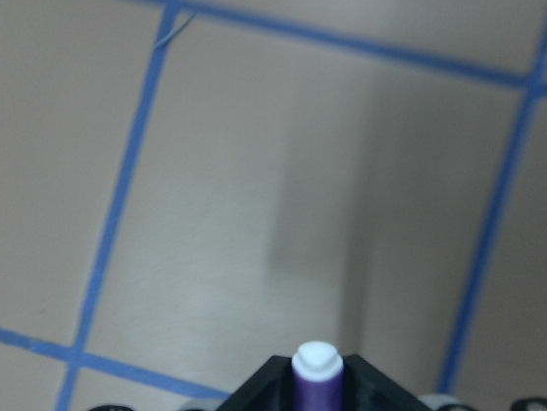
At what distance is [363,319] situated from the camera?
12.32 inches

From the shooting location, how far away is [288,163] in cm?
31.5

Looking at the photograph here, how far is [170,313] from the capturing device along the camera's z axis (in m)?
0.32

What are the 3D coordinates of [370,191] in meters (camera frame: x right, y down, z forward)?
(0.067, -0.010, 0.316)

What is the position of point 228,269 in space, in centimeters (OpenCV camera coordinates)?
(-3.1, 4.5, 31.9)

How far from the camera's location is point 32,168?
32.7 centimetres

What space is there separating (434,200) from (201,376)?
0.20 metres

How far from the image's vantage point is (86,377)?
1.067 feet

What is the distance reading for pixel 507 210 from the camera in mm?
313

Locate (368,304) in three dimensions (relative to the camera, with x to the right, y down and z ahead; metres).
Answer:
(0.065, 0.069, 0.313)

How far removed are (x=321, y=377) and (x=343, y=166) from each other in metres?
0.20

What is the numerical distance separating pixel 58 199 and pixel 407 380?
0.28m

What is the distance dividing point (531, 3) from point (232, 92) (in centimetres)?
21.7

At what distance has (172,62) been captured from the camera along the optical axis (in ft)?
1.06

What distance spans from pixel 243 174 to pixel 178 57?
95mm

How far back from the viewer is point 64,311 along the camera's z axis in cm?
32.9

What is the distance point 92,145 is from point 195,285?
123mm

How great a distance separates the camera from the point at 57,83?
1.072ft
